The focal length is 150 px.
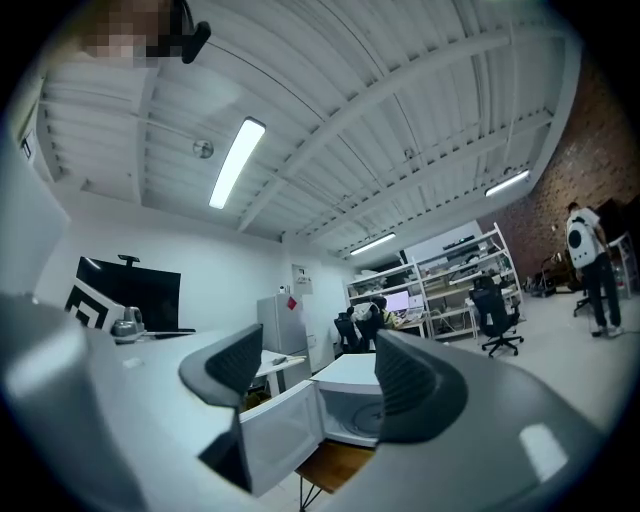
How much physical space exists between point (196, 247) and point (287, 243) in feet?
6.547

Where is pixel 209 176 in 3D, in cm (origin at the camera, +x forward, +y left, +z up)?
(193.2, 175.1, 121.4)

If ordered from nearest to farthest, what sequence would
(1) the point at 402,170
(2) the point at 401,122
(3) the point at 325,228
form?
(2) the point at 401,122
(1) the point at 402,170
(3) the point at 325,228

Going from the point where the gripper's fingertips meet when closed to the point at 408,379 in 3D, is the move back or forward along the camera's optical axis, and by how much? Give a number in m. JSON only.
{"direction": "back", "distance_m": 0.053}

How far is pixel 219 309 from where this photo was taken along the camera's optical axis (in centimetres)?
233.0

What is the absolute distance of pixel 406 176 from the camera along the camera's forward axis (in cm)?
264.8

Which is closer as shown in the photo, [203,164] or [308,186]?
[203,164]

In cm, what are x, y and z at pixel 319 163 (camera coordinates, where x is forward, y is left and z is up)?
(225.0, 0.7, 145.8)

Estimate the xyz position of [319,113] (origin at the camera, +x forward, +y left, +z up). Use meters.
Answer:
(1.504, 0.005, 1.761)

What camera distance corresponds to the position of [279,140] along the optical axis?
1.772m

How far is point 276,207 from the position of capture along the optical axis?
2928 mm

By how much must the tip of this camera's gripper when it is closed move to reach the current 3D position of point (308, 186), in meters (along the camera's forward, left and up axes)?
(2.527, 0.202, 1.273)

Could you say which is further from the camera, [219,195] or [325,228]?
[325,228]

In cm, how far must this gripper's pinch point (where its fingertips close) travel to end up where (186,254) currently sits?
321.5

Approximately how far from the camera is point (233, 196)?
244.6cm

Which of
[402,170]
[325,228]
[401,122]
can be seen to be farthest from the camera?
[325,228]

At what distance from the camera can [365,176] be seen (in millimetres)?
2616

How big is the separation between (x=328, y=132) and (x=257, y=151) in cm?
103.0

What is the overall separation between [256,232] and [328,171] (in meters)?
2.149

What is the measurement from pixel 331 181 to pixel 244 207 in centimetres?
175.8

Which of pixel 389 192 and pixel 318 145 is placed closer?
pixel 318 145

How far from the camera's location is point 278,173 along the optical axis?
2.182 meters

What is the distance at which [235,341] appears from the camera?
0.063m

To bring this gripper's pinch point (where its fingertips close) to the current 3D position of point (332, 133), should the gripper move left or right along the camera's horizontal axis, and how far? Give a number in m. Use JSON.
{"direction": "right", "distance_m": 0.169}

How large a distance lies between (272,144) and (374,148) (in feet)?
5.223

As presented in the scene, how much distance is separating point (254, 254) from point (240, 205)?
1.099m

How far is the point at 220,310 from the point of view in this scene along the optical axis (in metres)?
2.335
